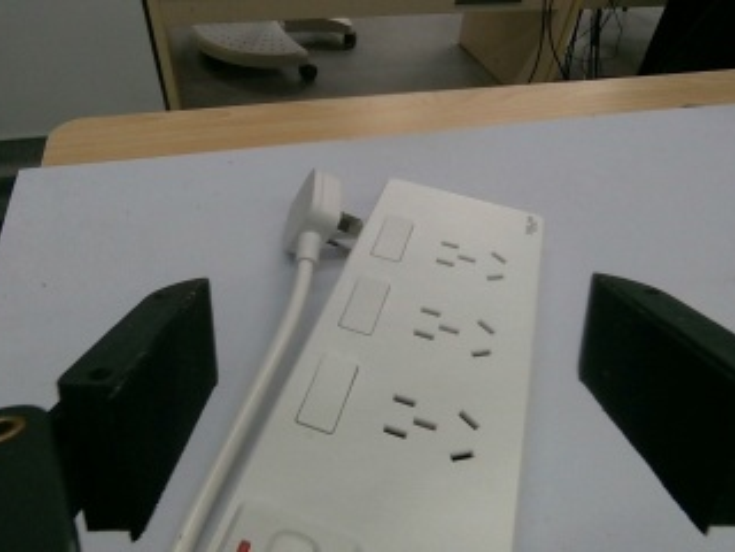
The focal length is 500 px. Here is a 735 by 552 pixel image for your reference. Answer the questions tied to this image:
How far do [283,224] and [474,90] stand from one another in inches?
10.33

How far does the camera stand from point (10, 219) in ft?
0.83

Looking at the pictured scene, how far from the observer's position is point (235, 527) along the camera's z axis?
14.3 cm

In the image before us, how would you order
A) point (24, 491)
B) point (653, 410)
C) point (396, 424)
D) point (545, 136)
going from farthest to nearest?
point (545, 136) > point (396, 424) > point (653, 410) > point (24, 491)

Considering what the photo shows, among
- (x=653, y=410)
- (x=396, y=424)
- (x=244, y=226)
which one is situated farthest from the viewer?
(x=244, y=226)

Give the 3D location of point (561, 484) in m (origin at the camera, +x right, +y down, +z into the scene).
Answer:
(0.073, 0.078, 0.190)

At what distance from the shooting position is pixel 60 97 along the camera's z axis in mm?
1159

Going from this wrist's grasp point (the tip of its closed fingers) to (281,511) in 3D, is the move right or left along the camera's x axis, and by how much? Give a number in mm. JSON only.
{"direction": "left", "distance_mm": 31}

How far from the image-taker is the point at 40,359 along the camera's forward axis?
7.91 inches

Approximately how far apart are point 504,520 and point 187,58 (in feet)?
5.96

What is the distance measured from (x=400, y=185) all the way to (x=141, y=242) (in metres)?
0.14

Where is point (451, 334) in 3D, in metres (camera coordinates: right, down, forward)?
(0.034, 0.024, 0.203)

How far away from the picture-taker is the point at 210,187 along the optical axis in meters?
0.29

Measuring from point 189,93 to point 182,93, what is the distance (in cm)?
2.0

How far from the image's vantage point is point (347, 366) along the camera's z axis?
0.610 ft

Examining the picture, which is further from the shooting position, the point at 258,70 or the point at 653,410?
the point at 258,70

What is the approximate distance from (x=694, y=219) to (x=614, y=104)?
0.580 feet

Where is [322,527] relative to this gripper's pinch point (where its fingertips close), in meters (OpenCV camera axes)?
(-0.019, 0.068, 0.034)

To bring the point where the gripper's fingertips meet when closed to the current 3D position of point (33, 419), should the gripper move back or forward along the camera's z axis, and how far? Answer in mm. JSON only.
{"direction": "back", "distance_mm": 53}

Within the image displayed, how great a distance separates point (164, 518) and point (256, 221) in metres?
0.16

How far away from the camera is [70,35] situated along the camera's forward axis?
1.07 m

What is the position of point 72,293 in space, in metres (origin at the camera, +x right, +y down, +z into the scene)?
(-0.139, 0.008, 0.226)

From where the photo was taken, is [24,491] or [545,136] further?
[545,136]

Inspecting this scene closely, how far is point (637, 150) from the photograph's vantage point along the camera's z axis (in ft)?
1.21

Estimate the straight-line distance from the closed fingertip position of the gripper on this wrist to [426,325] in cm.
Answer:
9.4

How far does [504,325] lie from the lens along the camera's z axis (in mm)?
209

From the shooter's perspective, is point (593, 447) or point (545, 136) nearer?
point (593, 447)
